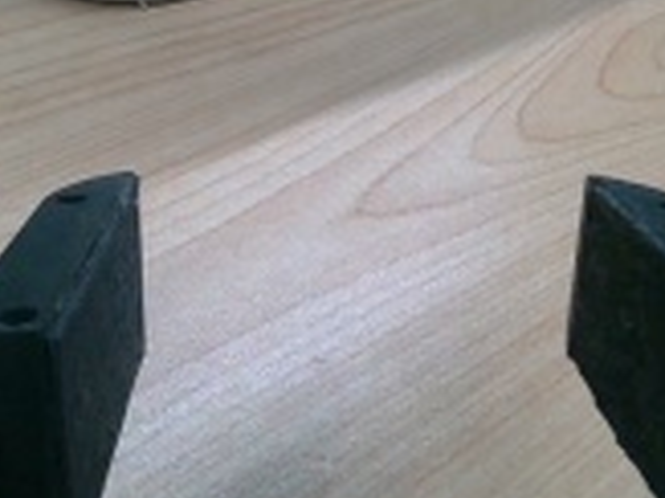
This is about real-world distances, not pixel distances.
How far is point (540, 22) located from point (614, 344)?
0.142 meters

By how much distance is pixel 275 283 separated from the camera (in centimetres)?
15.0

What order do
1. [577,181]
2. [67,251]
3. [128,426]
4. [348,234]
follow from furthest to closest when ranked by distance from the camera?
[577,181], [348,234], [128,426], [67,251]

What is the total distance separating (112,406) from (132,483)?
4.1cm

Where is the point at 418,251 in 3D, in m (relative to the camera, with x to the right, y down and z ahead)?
(0.015, 0.000, 0.162)

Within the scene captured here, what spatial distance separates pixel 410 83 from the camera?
0.629 feet

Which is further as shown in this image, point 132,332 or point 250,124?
point 250,124

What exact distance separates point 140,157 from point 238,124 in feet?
0.071

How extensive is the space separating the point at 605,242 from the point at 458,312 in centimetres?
6.1

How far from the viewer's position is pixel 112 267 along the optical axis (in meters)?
0.085

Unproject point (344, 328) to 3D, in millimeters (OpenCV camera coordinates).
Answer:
(2, 13, 147)

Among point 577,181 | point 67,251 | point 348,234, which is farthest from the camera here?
point 577,181

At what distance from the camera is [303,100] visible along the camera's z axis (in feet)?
0.593

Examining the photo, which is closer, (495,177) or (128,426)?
(128,426)

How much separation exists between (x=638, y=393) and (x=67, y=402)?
55 millimetres

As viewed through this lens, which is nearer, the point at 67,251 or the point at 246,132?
the point at 67,251

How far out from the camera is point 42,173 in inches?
6.07

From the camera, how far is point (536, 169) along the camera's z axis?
18.2cm

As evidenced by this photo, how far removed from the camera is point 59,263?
78 mm

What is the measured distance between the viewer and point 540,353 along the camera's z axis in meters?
0.153

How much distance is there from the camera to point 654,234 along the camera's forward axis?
0.086m

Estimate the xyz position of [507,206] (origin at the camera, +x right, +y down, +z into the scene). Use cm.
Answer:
(3.4, -0.8, 17.4)

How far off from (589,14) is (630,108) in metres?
0.035
